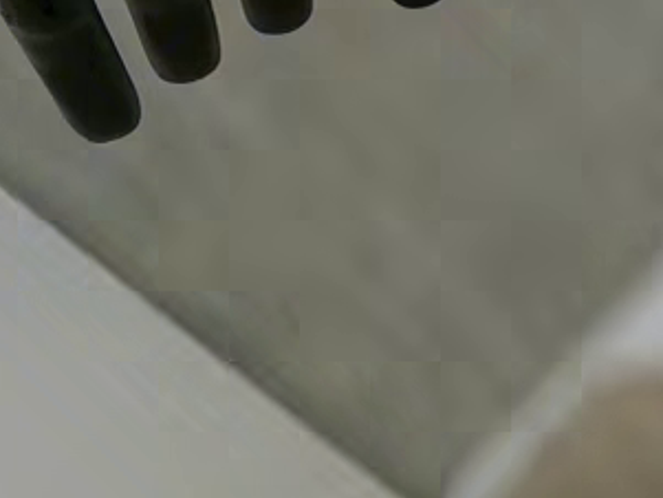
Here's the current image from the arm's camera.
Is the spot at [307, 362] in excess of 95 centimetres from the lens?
no

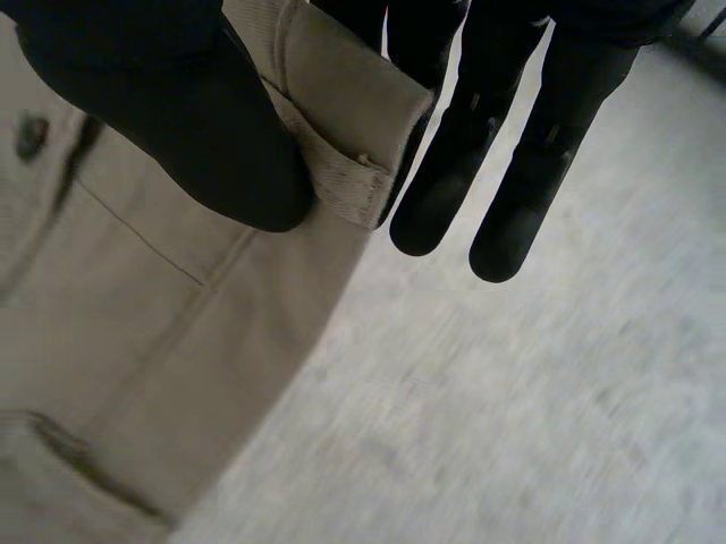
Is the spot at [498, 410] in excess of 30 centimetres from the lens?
yes

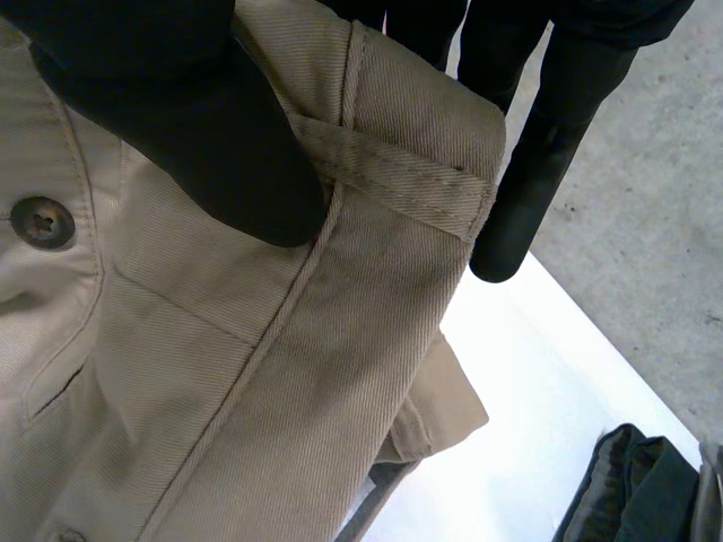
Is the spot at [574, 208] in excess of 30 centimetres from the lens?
yes

